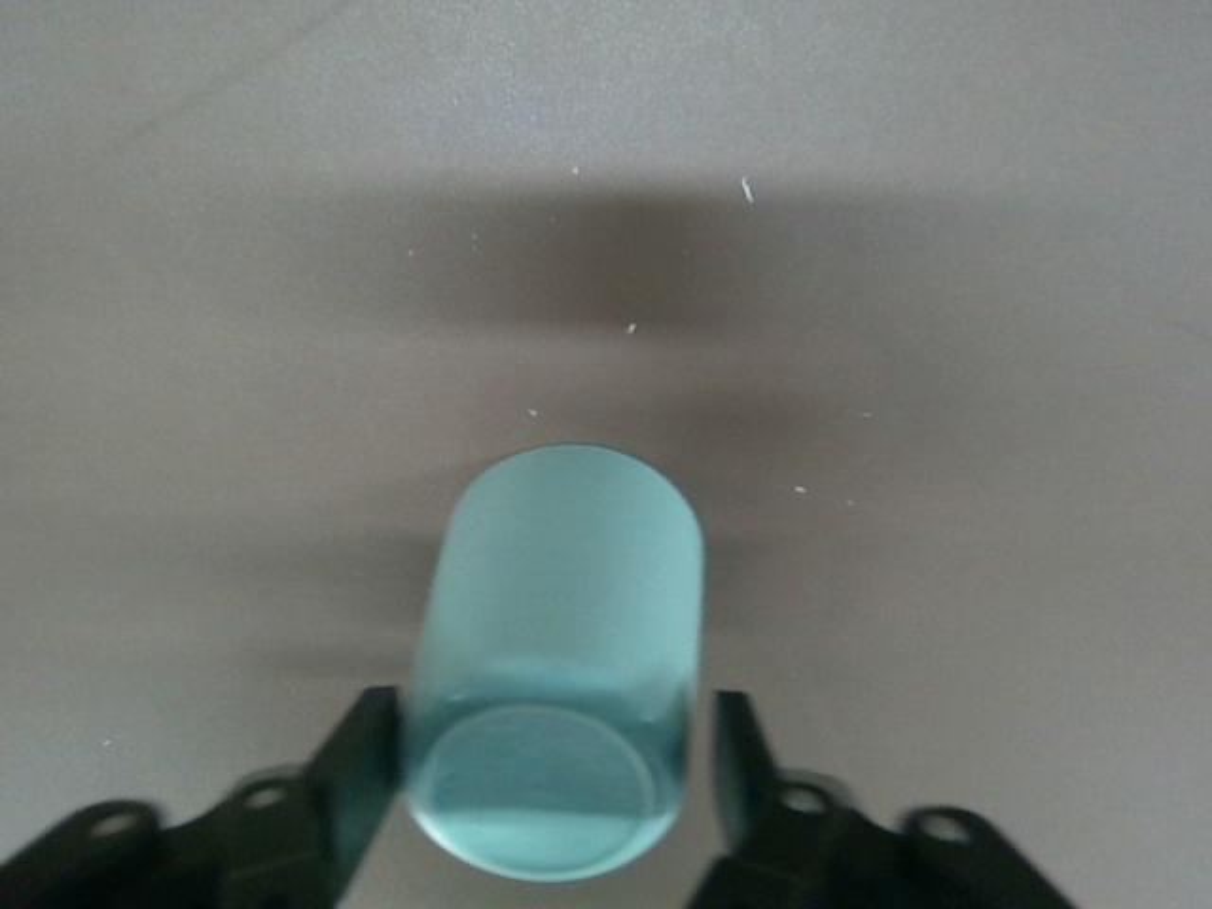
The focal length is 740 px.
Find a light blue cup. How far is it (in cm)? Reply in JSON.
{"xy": [557, 658], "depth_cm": 13.0}
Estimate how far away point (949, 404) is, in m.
0.190
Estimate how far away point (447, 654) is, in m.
0.138
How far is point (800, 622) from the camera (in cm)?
21.8
